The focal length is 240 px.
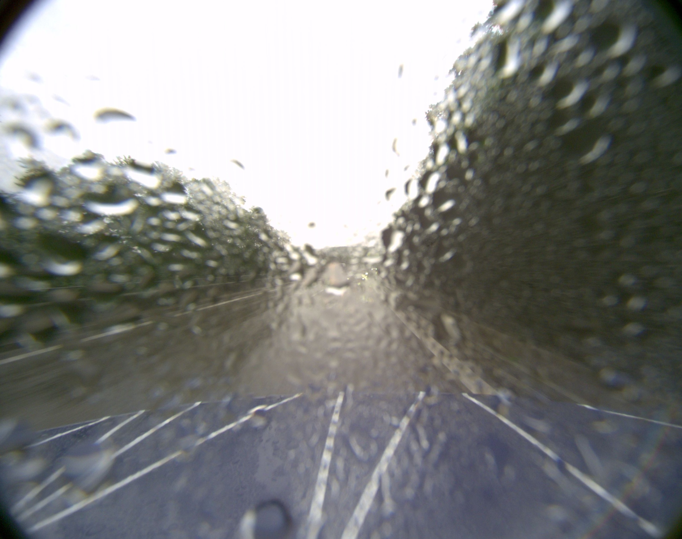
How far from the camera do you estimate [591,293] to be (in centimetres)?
325

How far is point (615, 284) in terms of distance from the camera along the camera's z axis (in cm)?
301

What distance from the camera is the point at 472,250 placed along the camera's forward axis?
6.84 metres

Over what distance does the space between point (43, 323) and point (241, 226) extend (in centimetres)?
2540

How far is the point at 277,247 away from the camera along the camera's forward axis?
36312mm

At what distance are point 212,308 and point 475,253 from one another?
1091 cm

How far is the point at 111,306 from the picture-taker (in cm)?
803

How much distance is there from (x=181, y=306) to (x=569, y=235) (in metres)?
13.5

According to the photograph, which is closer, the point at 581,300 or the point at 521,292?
the point at 581,300

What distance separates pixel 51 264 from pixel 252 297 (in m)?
9.47

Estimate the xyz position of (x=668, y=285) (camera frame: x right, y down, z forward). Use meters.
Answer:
(3.43, 0.14, 2.52)

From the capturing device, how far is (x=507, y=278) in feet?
16.7

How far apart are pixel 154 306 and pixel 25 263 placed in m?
7.85

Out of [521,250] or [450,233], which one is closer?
[521,250]

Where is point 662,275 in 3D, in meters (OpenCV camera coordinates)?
(3.51, 0.04, 2.62)

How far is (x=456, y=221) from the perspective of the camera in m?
8.35

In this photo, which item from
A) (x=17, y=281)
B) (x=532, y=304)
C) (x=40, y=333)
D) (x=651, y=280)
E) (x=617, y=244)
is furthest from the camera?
(x=17, y=281)

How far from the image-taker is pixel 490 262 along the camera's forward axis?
581 cm

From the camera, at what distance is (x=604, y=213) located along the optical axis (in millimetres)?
3336

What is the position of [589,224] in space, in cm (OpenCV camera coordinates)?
(361, -69, 350)

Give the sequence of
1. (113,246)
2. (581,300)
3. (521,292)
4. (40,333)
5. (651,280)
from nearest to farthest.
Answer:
(651,280), (581,300), (521,292), (40,333), (113,246)

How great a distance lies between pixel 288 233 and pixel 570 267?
37919 mm

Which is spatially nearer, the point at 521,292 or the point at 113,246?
the point at 521,292
